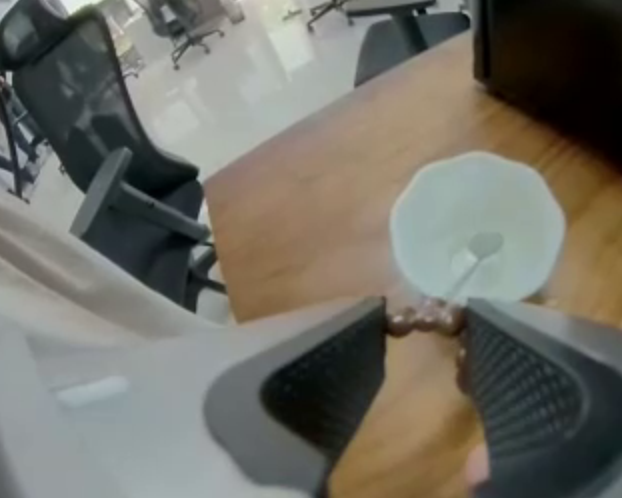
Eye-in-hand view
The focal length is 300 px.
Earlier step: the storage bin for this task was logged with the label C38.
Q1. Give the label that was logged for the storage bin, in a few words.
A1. C38

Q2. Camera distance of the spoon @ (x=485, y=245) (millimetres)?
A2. That's 178 mm.

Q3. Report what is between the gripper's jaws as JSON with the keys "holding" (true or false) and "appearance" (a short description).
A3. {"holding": true, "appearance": "brown, shiny, beaded strand"}

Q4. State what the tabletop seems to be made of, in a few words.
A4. Wood or wood-look laminate

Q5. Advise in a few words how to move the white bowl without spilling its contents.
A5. Keep it level and move slowly

